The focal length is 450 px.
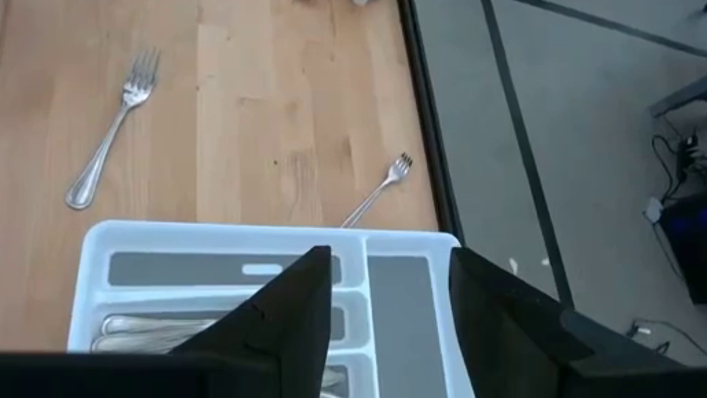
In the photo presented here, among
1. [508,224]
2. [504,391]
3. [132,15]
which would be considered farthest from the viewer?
[508,224]

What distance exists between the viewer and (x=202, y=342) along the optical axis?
0.201ft

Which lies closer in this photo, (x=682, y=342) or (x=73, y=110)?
(x=73, y=110)

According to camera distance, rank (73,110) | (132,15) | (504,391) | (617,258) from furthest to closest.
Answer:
1. (617,258)
2. (132,15)
3. (73,110)
4. (504,391)

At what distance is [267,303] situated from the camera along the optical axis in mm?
73

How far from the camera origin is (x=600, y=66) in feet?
8.126

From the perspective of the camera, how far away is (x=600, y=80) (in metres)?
2.427

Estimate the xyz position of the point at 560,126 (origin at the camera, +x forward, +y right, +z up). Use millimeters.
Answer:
(2140, 1005, 350)

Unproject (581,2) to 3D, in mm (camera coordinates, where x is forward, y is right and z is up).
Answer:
(2632, 1376, 1190)

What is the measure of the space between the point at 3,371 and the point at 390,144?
57.4 centimetres

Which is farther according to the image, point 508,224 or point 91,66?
point 508,224

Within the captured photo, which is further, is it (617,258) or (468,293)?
(617,258)

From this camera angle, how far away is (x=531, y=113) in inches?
82.34

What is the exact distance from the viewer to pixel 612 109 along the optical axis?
238.1 centimetres

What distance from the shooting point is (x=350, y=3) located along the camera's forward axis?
65.5cm

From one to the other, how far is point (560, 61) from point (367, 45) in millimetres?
2075

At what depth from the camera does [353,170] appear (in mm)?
558

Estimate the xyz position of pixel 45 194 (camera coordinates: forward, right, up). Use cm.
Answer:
(41.1, -28.9, 0.5)

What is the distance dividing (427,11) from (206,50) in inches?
68.32

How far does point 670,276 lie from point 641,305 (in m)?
0.295

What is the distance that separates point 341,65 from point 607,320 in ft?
5.724

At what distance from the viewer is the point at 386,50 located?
65.2 centimetres

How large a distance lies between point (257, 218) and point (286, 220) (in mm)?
32
